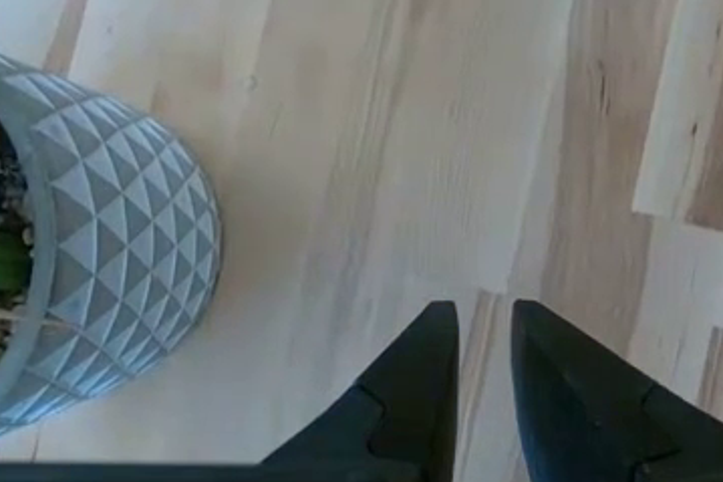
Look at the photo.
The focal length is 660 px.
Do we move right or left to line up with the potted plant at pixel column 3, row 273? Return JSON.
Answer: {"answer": "left"}
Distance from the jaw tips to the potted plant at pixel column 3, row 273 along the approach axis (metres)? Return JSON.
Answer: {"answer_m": 0.061}
